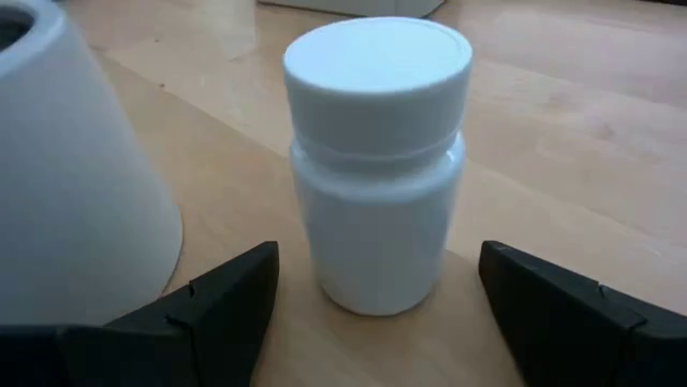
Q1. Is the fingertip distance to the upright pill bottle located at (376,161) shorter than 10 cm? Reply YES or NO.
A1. YES

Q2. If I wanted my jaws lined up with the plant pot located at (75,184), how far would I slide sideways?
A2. left: 2.9 in

